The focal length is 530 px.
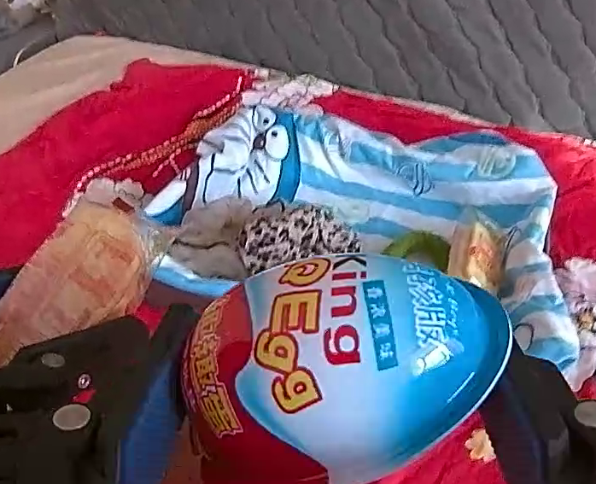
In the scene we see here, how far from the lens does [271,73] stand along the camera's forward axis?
2.166 feet

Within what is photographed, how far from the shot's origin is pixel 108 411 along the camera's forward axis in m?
0.080

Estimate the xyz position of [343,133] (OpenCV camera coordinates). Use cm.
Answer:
(4.4, -10.4, 49.7)

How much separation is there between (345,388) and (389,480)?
0.242 meters

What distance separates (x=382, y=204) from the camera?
1.568ft

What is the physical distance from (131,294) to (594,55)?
2.101 feet

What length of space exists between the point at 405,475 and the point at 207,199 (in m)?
0.280

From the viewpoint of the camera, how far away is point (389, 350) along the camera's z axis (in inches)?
3.21

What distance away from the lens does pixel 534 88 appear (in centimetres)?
61.6

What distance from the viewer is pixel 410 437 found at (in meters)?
0.082

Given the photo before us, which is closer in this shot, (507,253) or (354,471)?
(354,471)

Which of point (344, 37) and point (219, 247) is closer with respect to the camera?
point (219, 247)

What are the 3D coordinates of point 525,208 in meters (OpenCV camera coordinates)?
(0.197, -0.026, 0.425)

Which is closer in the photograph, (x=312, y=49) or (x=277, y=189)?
(x=277, y=189)

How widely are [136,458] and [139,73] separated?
2.148 feet

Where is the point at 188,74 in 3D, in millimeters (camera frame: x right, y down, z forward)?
(-143, -211, 638)

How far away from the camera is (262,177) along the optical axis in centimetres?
49.5

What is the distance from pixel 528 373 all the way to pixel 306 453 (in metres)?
0.041

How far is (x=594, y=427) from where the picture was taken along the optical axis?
70mm

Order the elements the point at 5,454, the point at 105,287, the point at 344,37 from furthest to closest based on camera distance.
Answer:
the point at 344,37, the point at 105,287, the point at 5,454

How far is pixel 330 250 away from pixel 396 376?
12.11 inches

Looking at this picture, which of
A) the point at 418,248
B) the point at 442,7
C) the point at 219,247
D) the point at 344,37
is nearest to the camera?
the point at 219,247

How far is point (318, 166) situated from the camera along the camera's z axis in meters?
0.507
